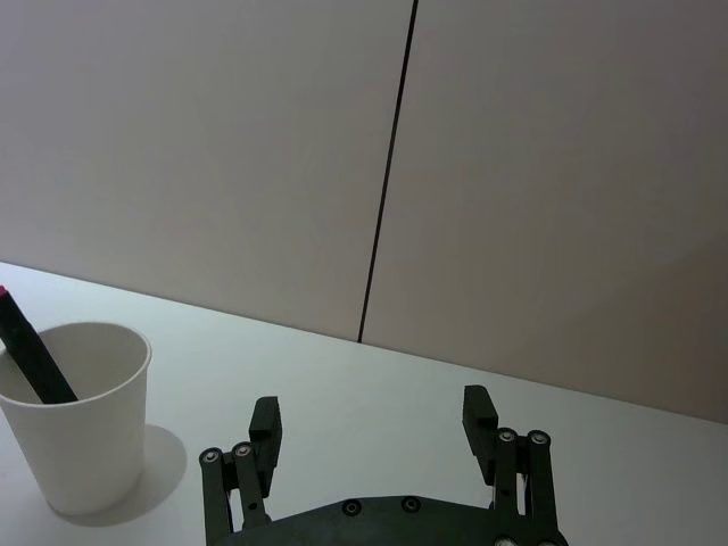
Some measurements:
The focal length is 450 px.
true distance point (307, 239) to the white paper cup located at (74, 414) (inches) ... 11
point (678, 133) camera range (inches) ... 14
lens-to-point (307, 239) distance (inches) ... 19
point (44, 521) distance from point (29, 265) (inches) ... 15
